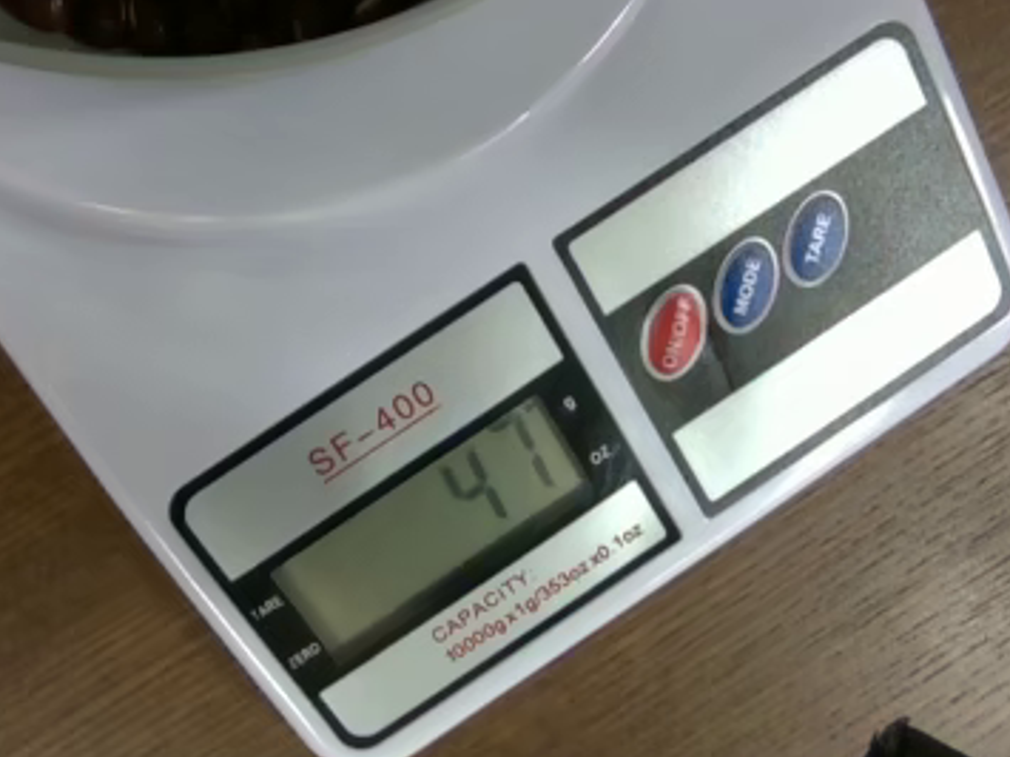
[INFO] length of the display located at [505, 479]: 5.1cm.
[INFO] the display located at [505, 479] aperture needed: 1.7cm.
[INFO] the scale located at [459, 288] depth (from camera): 14.5cm.
